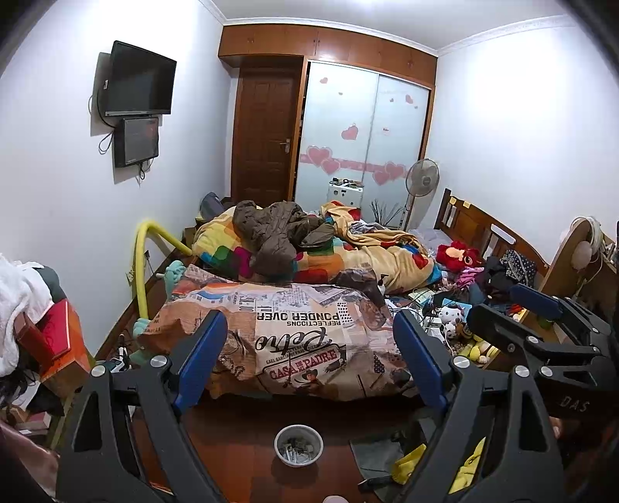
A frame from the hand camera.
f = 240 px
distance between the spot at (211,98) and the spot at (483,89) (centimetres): 278
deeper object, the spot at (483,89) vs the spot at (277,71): spot at (277,71)
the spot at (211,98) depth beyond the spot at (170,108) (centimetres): 83
